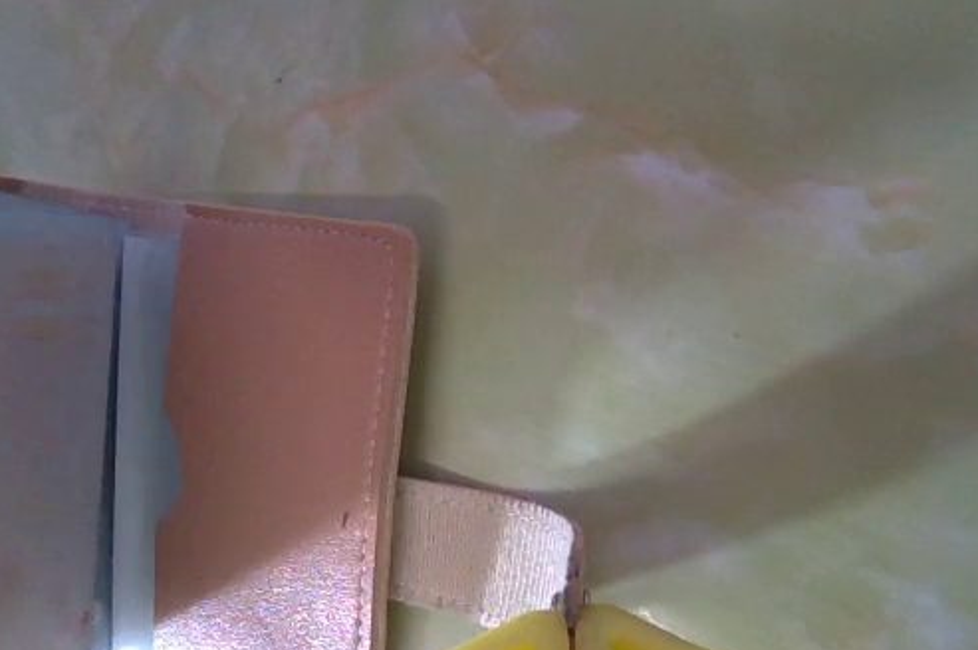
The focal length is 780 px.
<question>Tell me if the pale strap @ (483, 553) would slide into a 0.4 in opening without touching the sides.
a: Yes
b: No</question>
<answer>b</answer>
